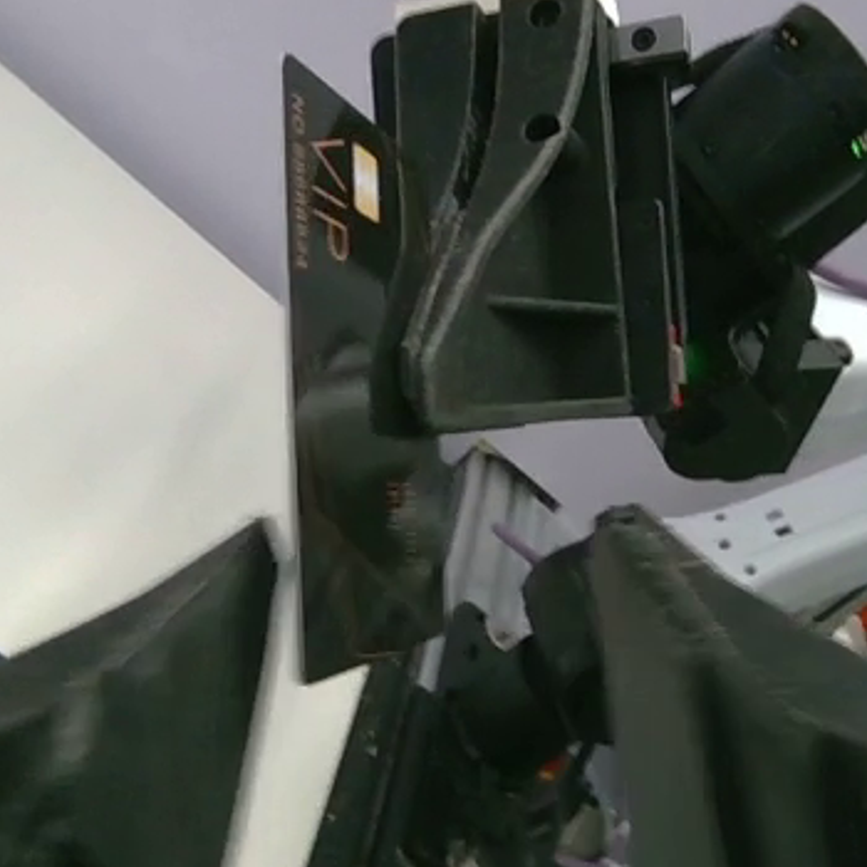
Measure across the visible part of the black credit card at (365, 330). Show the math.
Actual size ≈ 8.3 cm
Endpoints: (357, 112), (379, 656)
Size in the image = sqrt((379 - 357)^2 + (656 - 112)^2) = 544 px
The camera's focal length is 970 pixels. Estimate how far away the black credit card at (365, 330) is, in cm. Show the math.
Depth = focal length * actual size / size in the image = 970 * 8.3 / 544 = 14.8 cm
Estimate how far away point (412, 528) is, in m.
0.156
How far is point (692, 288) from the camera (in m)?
0.333
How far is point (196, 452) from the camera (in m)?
0.551
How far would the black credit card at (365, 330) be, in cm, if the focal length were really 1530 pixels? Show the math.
Depth = focal length * actual size / size in the image = 1530 * 8.3 / 544 = 23.3 cm
